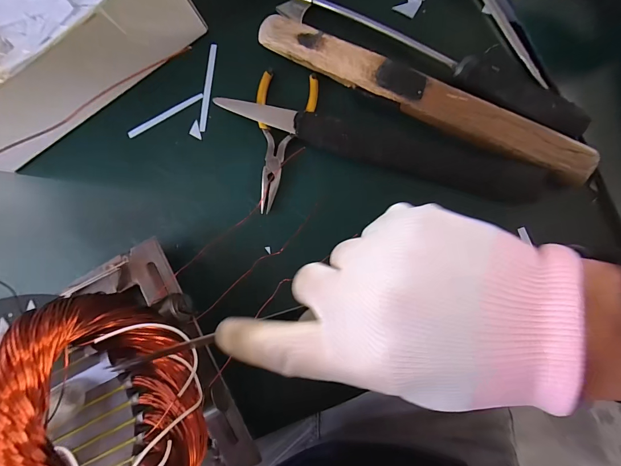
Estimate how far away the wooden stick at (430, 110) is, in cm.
24.9
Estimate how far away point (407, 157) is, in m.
0.249
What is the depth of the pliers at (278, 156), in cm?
27.6
